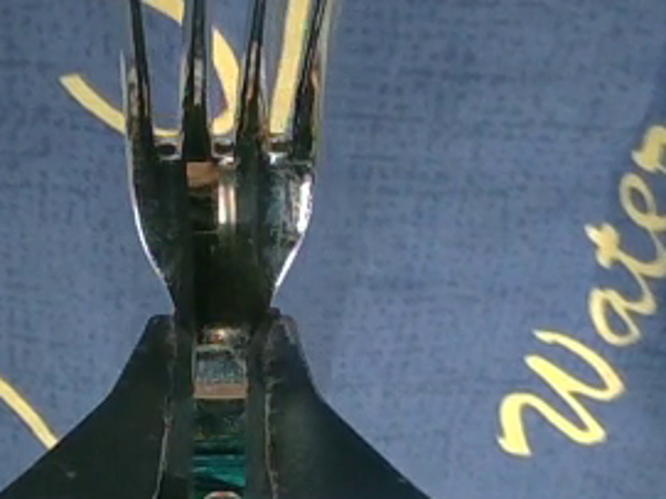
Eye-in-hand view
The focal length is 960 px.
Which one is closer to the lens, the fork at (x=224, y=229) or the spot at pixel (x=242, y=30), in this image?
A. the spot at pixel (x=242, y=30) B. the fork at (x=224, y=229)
B. the fork at (x=224, y=229)
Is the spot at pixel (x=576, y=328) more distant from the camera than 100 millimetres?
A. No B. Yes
B. Yes
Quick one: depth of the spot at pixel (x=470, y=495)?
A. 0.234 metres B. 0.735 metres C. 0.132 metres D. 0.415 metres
A. 0.234 metres
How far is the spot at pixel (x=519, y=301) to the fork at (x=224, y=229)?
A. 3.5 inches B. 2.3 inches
A. 3.5 inches
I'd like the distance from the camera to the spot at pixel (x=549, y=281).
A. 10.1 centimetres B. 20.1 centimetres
B. 20.1 centimetres
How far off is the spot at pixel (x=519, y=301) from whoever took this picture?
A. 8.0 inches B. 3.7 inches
A. 8.0 inches
